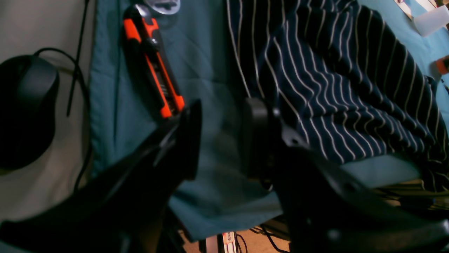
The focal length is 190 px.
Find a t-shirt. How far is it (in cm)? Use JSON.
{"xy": [350, 87], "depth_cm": 38.1}
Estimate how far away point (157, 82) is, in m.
0.230
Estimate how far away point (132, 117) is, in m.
0.220
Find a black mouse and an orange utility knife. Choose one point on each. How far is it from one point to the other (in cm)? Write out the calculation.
Black mouse: at (25, 108), depth: about 16.2 cm
Orange utility knife: at (151, 60), depth: about 23.1 cm
Gap in the image plane: about 10.6 cm
Depth gap = 23.1 - 16.2 = 6.9 cm
Distance = sqrt(gap in the image plane^2 + depth gap^2) = sqrt(10.6^2 + 6.9^2) = 12.6 cm
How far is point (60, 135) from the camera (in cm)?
19.0
